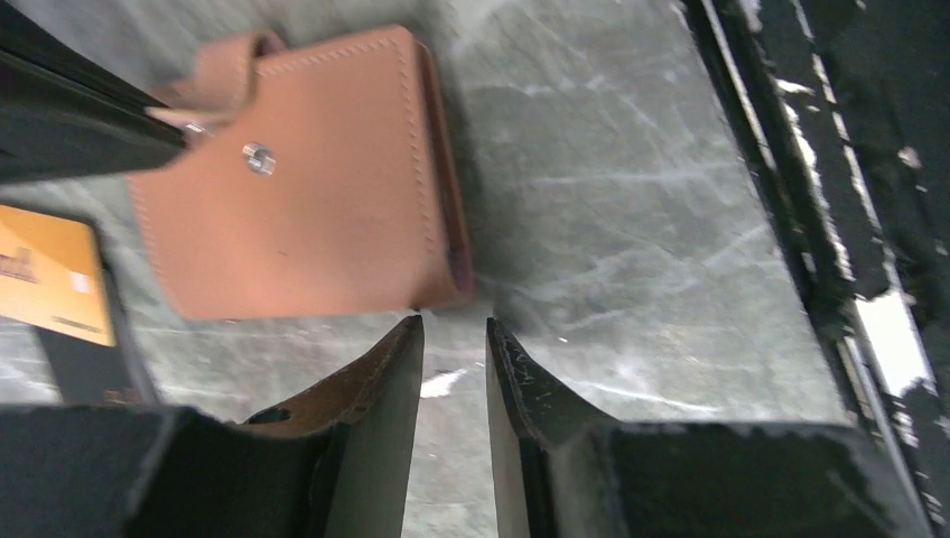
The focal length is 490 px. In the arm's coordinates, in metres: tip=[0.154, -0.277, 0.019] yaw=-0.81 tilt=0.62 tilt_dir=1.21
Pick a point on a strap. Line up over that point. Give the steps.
Strap: at (206, 100)
Spot straight below the gripper: (463, 316)
Offset right in the image ≈ -0.068 m
Offset up in the image ≈ 0.066 m
Image right, in the arm's axes = (cos(yaw), sin(yaw)) = (cos(-0.81), sin(-0.81)) = (0.689, -0.724)
Image up, in the arm's axes = (-sin(yaw), cos(yaw)) = (0.724, 0.689)
Move = offset right * image right + offset up * image up = -0.068 * (0.689, -0.724) + 0.066 * (0.724, 0.689) = (0.001, 0.095) m
New position = tip + move = (0.154, -0.277) + (0.001, 0.095) = (0.155, -0.182) m
Distance to move = sqrt(0.001^2 + 0.095^2) = 0.095 m
Already lined up (within 0.02 m)? 0.095 >= 0.02, so no
